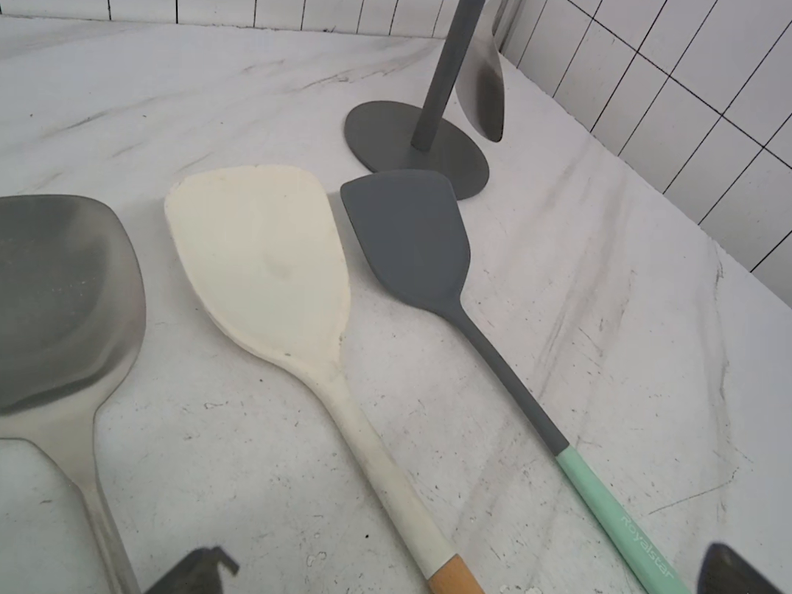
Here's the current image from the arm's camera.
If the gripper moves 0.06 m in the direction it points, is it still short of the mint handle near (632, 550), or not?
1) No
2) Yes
2) Yes

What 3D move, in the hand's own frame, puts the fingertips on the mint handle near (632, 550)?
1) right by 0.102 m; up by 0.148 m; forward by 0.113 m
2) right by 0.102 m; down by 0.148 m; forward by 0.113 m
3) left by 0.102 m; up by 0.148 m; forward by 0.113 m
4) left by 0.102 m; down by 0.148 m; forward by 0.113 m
2) right by 0.102 m; down by 0.148 m; forward by 0.113 m

